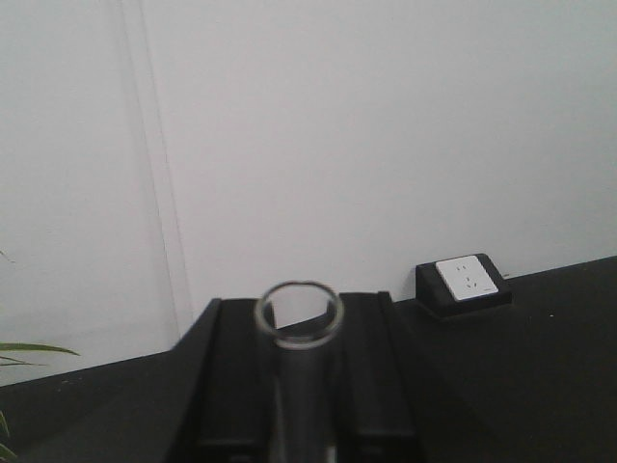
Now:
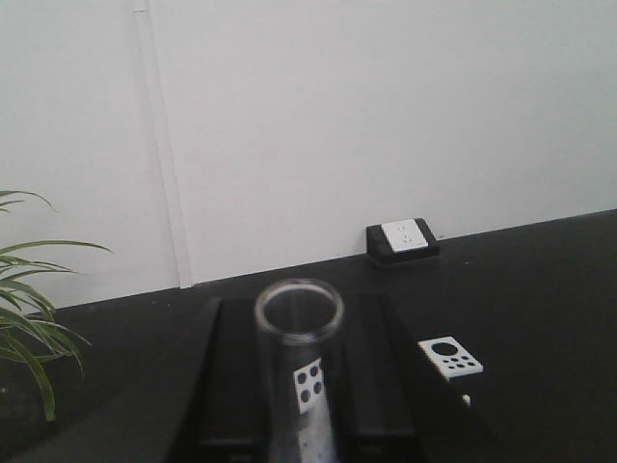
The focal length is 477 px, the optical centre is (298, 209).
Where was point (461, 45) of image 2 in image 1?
[538, 38]
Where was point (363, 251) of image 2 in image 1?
[412, 296]
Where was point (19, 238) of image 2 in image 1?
out of view
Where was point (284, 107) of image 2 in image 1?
[318, 117]
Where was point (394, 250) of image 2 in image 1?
[456, 298]
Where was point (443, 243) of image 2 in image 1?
[511, 285]
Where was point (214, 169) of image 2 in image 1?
[227, 197]
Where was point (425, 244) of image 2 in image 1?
[495, 290]
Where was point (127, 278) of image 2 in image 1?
[115, 339]
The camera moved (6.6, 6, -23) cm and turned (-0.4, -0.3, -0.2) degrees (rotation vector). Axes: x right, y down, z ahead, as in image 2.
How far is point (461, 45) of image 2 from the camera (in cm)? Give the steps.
Match in image 1: (538, 38)
Lens distortion: small
Corrected for the turn = (538, 38) rotated by (0.4, 0.3, 0.2) degrees = (542, 35)
Parallax in x = 542 − 461 = 81 px
Pixels from centre = 542 − 298 = 244 px
Depth = (focal length × move right − pixels from centre × move ahead) ÷ parallax = (477 × 6.6 − 244 × (-23)) ÷ 81 = (3148.2 − (-5612)) ÷ 81 = 8760.2 ÷ 81 = 108.2 cm
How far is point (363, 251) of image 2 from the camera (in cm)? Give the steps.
Match in image 1: (412, 296)
Lens distortion: small
Corrected for the turn = (412, 296) rotated by (0.4, 0.3, 0.2) degrees = (414, 293)
Parallax in x = 414 − 363 = 51 px
Pixels from centre = 414 − 298 = 116 px
Depth = (focal length × move right − pixels from centre × move ahead) ÷ parallax = (477 × 6.6 − 116 × (-23)) ÷ 51 = (3148.2 − (-2668)) ÷ 51 = 5816.2 ÷ 51 = 114.0 cm
